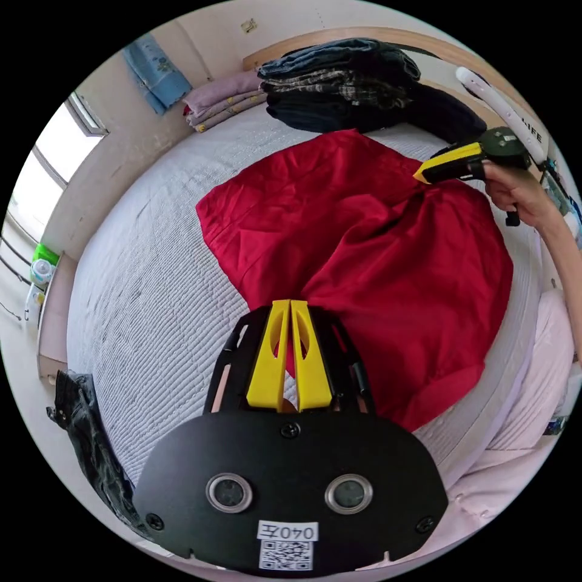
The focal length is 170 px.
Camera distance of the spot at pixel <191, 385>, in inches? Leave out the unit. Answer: 8
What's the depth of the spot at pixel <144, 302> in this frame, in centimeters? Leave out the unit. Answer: 31
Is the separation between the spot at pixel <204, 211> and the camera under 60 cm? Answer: yes
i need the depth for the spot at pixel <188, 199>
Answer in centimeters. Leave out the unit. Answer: 43
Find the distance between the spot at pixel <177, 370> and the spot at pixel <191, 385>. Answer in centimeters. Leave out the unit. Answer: 4
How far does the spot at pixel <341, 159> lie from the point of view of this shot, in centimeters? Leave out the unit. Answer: 27
